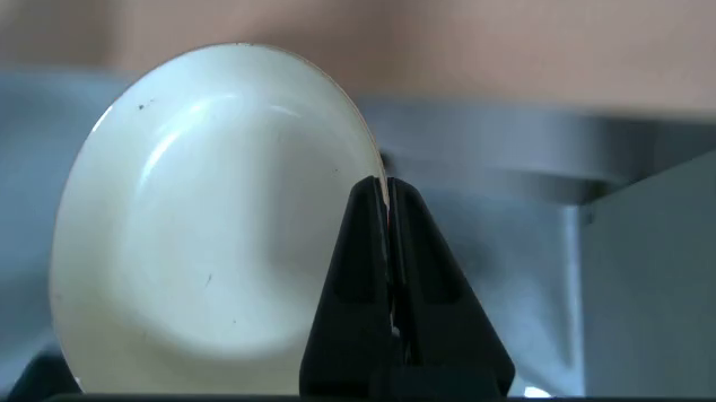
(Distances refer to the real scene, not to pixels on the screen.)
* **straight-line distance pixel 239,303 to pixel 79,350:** 6.1cm
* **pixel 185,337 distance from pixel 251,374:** 3.4cm
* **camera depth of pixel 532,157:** 49.1cm
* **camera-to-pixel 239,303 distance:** 16.0cm
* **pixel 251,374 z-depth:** 14.6cm
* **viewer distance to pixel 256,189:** 16.6cm
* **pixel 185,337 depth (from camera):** 15.7cm
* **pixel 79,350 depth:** 14.2cm
